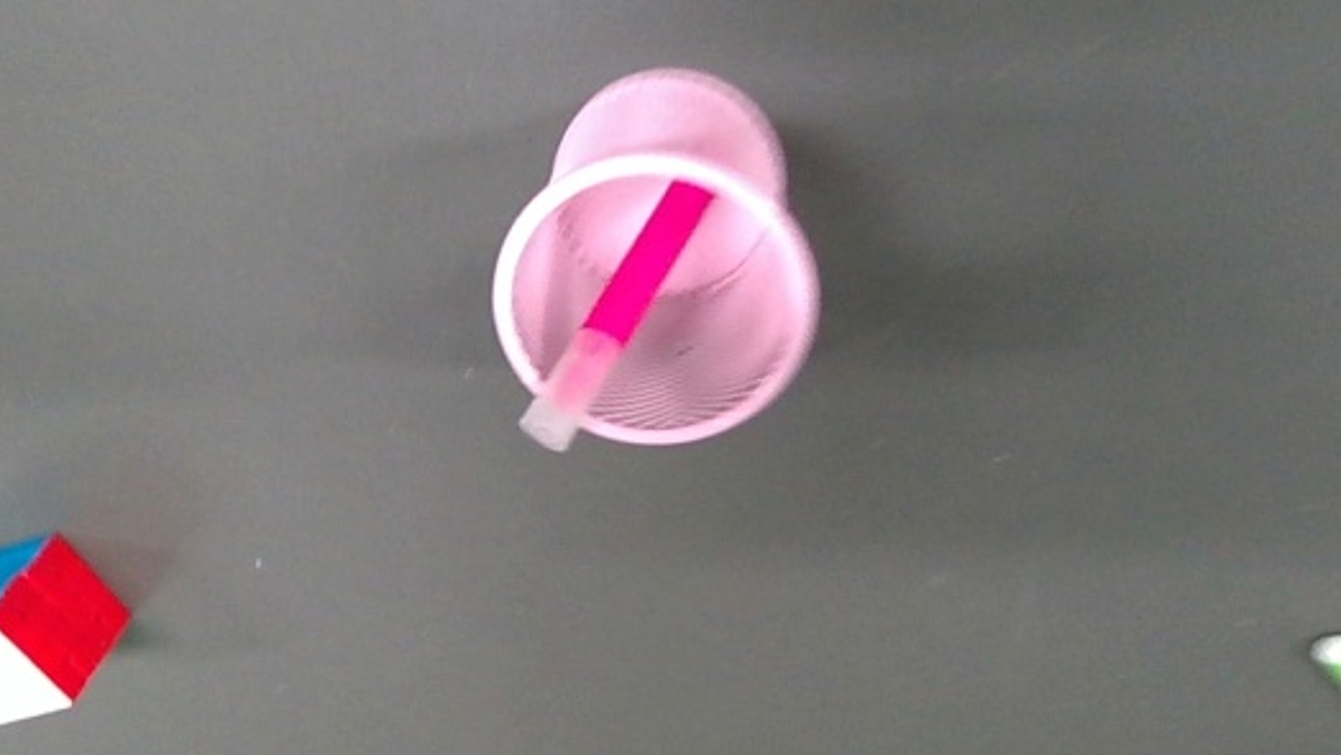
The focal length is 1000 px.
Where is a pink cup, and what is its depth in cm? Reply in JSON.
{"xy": [751, 349], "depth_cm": 31.5}
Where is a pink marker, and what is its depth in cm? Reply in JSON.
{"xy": [643, 282], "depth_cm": 30.4}
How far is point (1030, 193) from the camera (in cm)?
35.0
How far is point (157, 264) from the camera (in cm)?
38.5
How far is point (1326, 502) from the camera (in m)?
0.421
